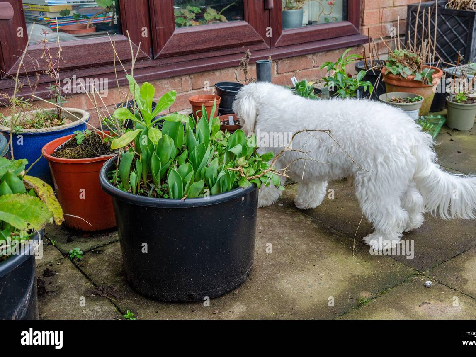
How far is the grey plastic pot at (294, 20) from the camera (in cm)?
556.2
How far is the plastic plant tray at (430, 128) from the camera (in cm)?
496.1
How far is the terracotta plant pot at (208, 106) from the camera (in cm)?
440.6
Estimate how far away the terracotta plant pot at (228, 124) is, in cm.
428.1
